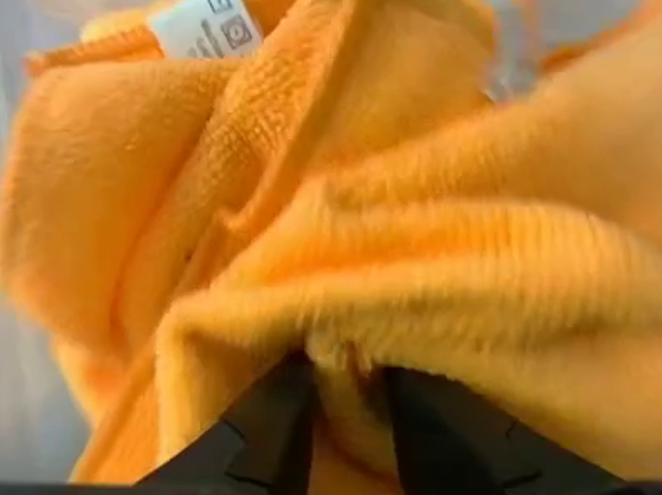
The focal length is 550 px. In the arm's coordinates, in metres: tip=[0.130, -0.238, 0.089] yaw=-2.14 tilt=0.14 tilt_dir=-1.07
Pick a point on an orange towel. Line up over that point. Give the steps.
Orange towel: pixel (439, 247)
Where the gripper would land: (358, 379)
Error right in the picture ≈ 0.011 m
Error up in the picture ≈ 0.029 m
Picture right, in the arm's axes = (cos(yaw), sin(yaw)) = (cos(-2.14), sin(-2.14)) = (-0.539, -0.842)
Picture up, in the arm's axes = (-sin(yaw), cos(yaw)) = (0.842, -0.539)
Move = error right × picture right + error up × picture up = 0.011 × (-0.539, -0.842) + 0.029 × (0.842, -0.539) = (0.018, -0.025) m
Goal = tip + move = (0.130, -0.238) + (0.018, -0.025) = (0.148, -0.263) m
Distance to move = √(0.018² + (-0.025)²) = 0.031 m
Lined up before the move (within 0.02 m)? 0.031 ≥ 0.02, so no
